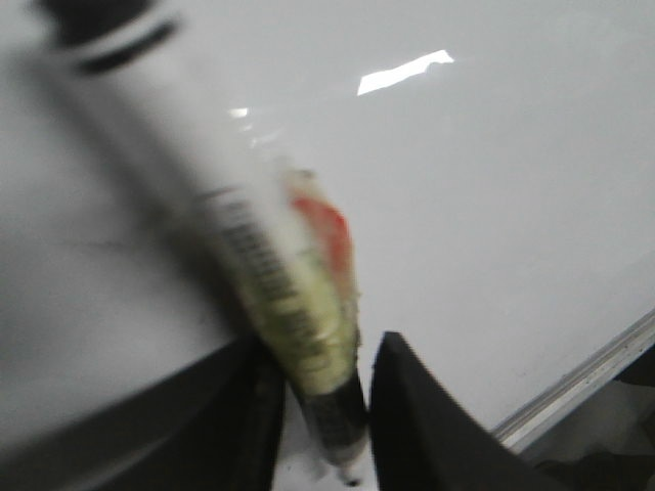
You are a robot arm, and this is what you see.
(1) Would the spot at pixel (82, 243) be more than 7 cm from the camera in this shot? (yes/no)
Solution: yes
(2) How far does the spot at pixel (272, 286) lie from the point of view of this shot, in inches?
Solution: 3.5 in
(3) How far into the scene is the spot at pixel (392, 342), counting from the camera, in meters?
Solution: 0.109 m
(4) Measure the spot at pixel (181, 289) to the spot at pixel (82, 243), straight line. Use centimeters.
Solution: 2.0 cm
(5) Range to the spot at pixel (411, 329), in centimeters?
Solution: 14.0 cm
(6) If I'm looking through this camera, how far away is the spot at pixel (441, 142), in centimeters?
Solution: 12.3 cm
